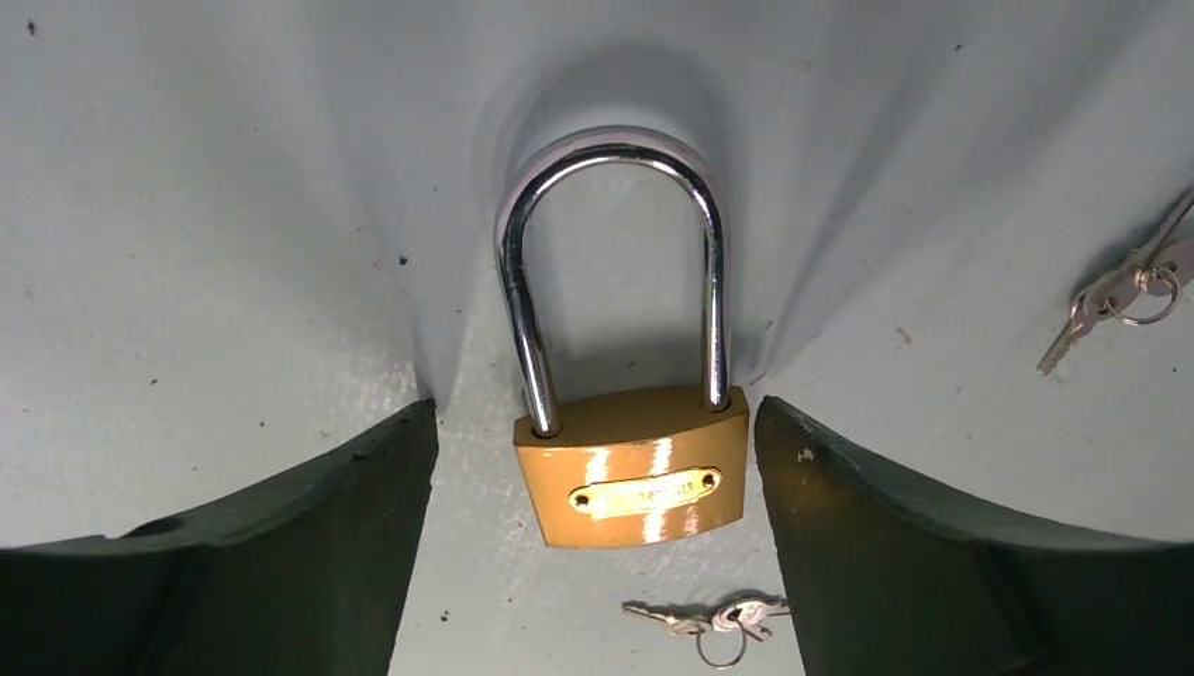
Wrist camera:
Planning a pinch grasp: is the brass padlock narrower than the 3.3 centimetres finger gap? no
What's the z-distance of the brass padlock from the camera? About 14.2 centimetres.
